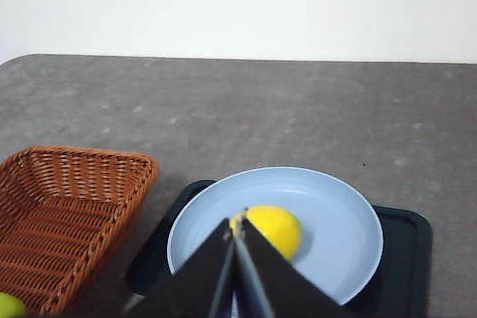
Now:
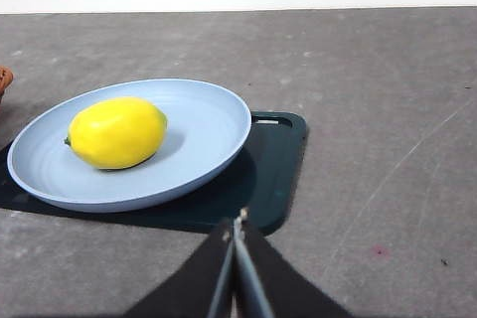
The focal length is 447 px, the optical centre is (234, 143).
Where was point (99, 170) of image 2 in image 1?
hidden
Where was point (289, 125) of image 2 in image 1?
[414, 228]
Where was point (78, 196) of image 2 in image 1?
hidden
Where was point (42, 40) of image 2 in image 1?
[156, 93]
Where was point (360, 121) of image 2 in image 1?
out of view
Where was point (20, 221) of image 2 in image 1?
hidden
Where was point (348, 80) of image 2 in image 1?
[465, 167]
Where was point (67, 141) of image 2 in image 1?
hidden
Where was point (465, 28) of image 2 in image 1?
out of view
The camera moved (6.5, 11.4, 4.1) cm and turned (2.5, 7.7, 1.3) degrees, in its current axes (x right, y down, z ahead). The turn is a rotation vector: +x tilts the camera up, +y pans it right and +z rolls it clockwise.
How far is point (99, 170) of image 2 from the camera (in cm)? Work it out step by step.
In image 1: hidden, so can't triangulate
Depth ≈ 37.1 cm
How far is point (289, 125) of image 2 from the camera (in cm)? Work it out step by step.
In image 1: (414, 228)
Lens distortion: small
With the camera's turn undone = (414, 228) rotated by (-2.5, -7.7, -1.3) degrees = (351, 241)
Disparity in y = 241 - 125 = 116 px
Pixels from centre = 241 - 143 = 98 px
Depth = (focal length * move down - pixels from centre * move ahead) / disparity = (447 * 11.4 - 98 * 4.1) / 116 = (5095.8 - 401.8) / 116 = 4694 / 116 = 40.5 cm
